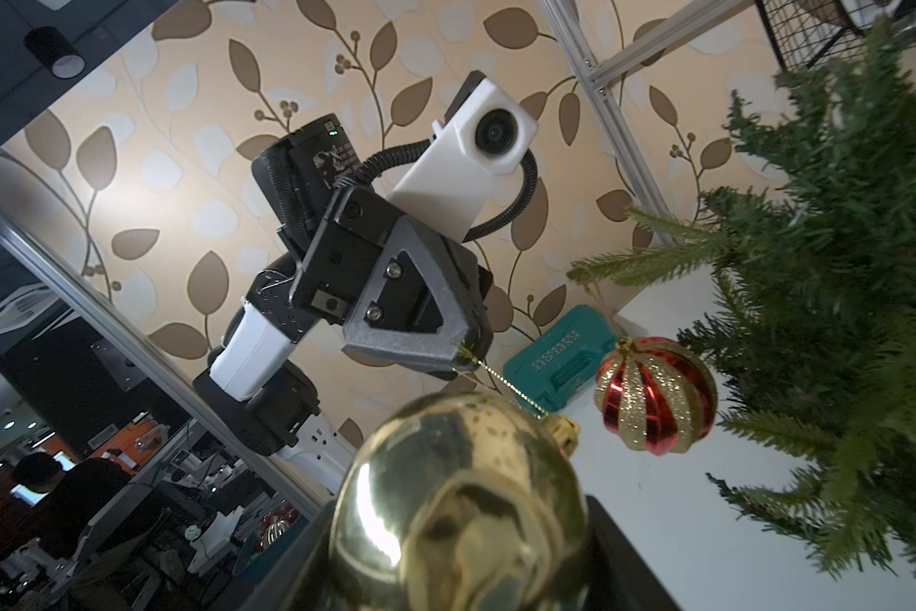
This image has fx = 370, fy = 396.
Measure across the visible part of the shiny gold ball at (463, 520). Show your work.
Actual size ~ 5.5 cm
Edges: (333, 520), (587, 520)
Size in pixels = 587 - 333 = 254 px
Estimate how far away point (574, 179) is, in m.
0.85
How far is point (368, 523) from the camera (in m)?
0.08
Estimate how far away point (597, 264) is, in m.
0.24
